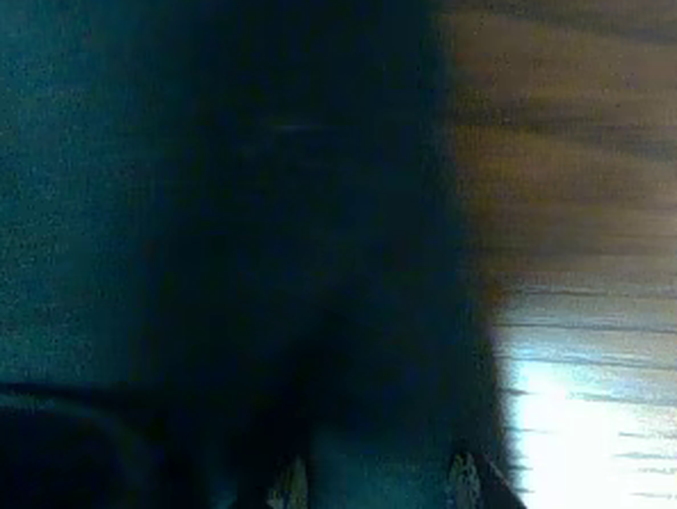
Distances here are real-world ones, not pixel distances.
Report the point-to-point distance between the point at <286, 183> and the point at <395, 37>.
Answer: 1.1 inches
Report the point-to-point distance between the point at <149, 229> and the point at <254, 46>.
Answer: 1.3 inches
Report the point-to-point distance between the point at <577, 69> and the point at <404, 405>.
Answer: 2.3 inches
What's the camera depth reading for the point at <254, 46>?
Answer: 4.2 inches
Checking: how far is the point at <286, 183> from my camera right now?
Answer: 4.4 inches
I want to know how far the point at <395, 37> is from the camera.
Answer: 4.0 inches
